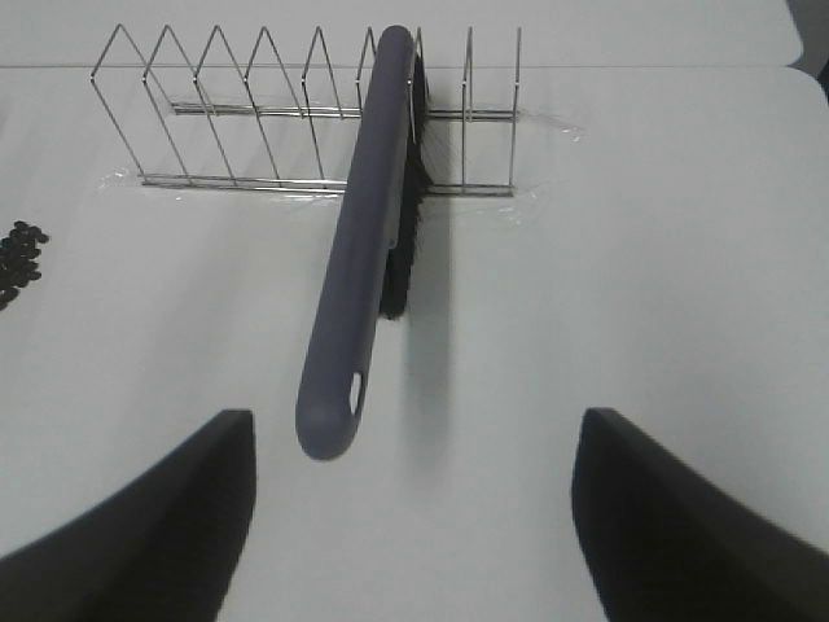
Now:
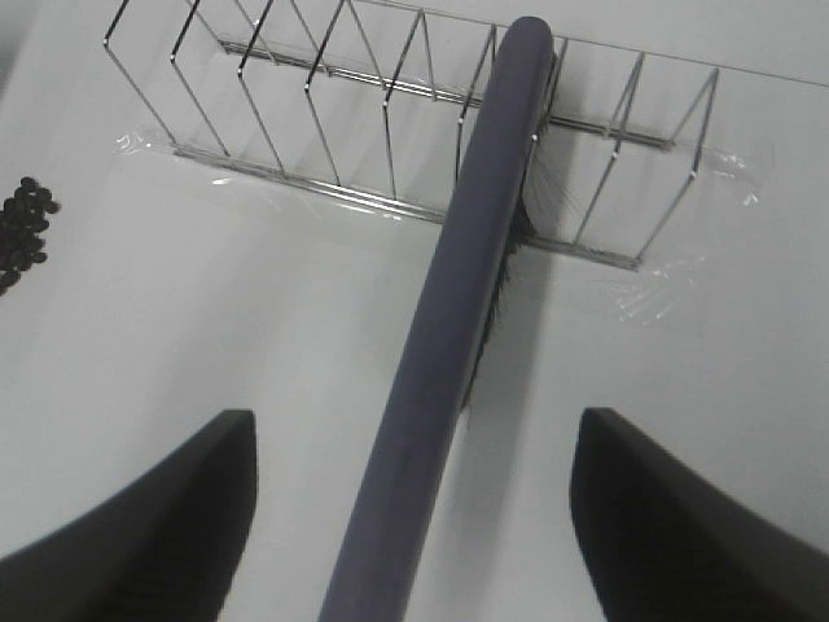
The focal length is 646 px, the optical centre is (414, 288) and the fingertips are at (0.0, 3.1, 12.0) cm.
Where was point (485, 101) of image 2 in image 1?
[373, 72]
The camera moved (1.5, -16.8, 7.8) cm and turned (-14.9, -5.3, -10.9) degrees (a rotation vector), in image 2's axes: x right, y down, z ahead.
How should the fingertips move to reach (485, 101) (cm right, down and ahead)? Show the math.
Same point in image 1: (373, 72)
Lens distortion: small
Without the rotation = (373, 72) rotated by (14.9, 5.3, 10.9) degrees = (496, -136)
Shift in y = -136 − 101 = -237 px
Pixels from centre = -136 − 288 = -424 px
Depth = (focal length × move down − pixels from centre × move ahead) / shift = (646 × (-16.8) − (-424) × 7.8) / (-237) = (-10852.8 − (-3307.2)) / (-237) = -7545.6 / (-237) = 31.8 cm
Right of the camera = (x − centre x) × depth / focal length = (485 − 414) × 31.8 / 646 = 3.5 cm
Down from the camera = (y − centre y) × depth / focal length = (101 − 288) × 31.8 / 646 = -9.2 cm
Offset = (right, down, depth) − fingertips = (3.5, -9.2, 31.8) − (0.0, 3.1, 12.0) = (3.5, -12.3, 19.8) cm
If I closed now, would that point be between the fingertips? no
